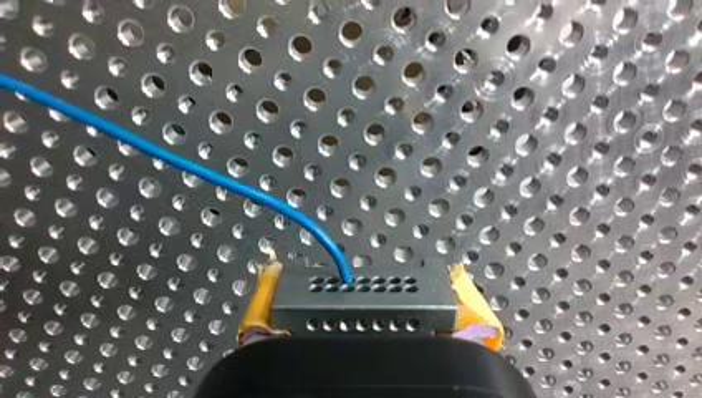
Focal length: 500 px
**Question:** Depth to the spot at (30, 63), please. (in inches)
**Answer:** Looking through the camera, the spot at (30, 63) is about 7.6 inches away.

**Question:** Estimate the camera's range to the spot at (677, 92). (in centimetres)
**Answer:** From where the picture was taken, the spot at (677, 92) is about 20.0 centimetres away.

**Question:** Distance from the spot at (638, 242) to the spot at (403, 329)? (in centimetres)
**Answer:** As the crow flies, the spot at (403, 329) to the spot at (638, 242) is 17.3 centimetres.

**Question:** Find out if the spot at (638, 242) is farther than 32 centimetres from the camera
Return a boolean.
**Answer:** False

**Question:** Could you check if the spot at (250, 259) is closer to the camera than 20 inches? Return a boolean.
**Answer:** True

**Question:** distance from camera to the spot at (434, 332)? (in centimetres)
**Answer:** The spot at (434, 332) is at a depth of 11.1 centimetres.

